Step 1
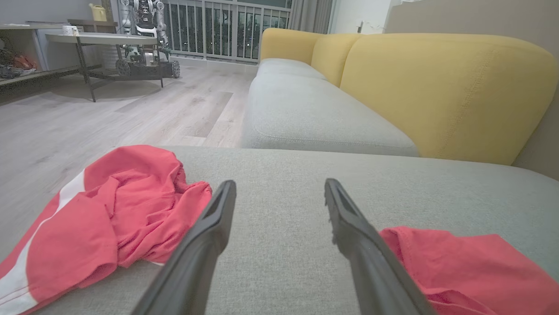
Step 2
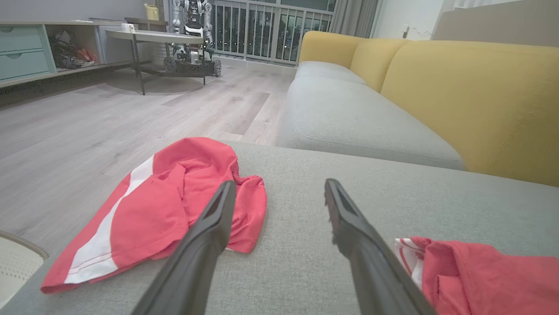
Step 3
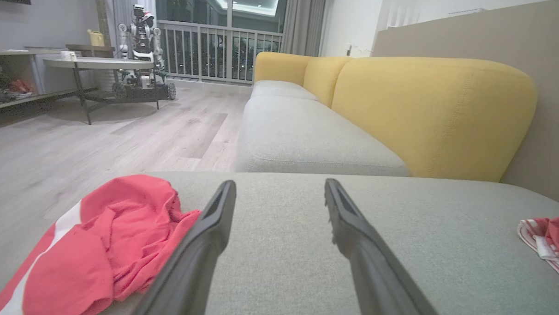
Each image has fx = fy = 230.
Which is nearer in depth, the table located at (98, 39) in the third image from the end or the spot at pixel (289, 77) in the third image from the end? spot at pixel (289, 77) in the third image from the end
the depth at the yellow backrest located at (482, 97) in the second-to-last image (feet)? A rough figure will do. 2
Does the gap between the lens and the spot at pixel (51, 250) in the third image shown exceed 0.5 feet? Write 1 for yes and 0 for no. 1
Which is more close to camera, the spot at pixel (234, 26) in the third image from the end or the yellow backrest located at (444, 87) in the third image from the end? yellow backrest located at (444, 87) in the third image from the end
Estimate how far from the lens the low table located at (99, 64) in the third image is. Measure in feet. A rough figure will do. 5
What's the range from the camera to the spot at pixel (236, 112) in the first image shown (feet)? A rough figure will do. 6
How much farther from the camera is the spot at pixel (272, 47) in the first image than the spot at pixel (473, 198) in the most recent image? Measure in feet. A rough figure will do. 8
